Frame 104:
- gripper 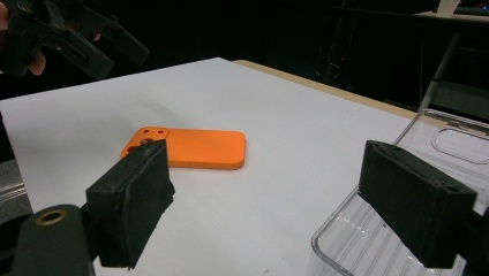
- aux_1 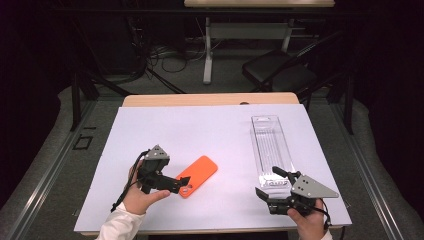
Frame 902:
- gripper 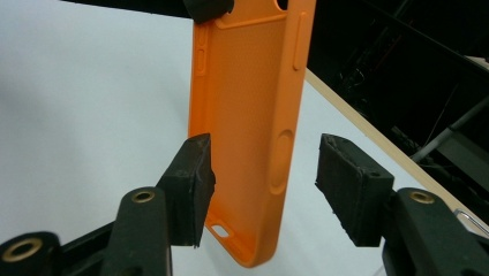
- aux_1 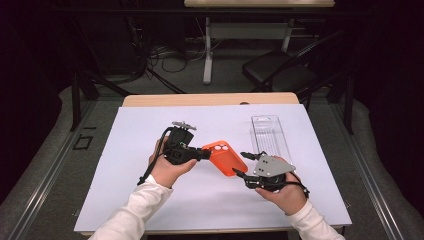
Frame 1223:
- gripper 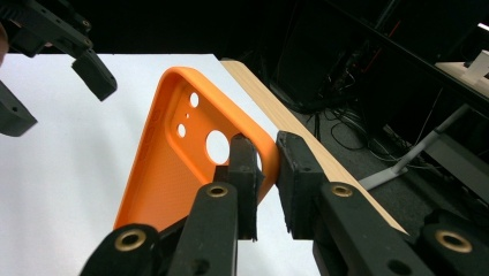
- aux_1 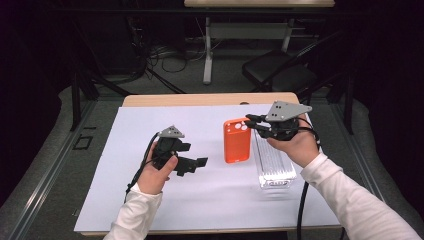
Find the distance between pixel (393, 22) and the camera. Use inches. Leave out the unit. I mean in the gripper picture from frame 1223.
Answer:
66.6
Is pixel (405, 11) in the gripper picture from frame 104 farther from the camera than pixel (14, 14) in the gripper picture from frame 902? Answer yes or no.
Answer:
Yes.
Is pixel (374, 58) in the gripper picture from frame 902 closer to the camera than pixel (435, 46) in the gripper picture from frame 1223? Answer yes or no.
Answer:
No.
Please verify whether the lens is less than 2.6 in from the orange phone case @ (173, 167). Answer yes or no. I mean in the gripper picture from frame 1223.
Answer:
No.
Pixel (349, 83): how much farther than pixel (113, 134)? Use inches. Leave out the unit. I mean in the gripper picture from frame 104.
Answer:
67.1
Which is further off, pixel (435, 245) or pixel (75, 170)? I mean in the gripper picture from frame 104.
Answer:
pixel (75, 170)
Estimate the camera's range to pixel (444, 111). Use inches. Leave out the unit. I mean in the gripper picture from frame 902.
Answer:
59.6
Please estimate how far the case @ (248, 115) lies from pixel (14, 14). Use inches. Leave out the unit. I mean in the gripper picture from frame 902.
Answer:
16.4
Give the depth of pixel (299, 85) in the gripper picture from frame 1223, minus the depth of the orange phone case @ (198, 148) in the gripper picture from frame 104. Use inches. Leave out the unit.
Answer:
54.7
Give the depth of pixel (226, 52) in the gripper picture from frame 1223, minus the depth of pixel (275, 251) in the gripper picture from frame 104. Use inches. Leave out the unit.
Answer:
59.4
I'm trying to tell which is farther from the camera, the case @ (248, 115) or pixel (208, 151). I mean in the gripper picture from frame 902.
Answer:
case @ (248, 115)
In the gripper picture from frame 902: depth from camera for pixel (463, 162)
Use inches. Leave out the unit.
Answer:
52.9
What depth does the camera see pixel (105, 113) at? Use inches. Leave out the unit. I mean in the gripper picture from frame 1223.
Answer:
16.1
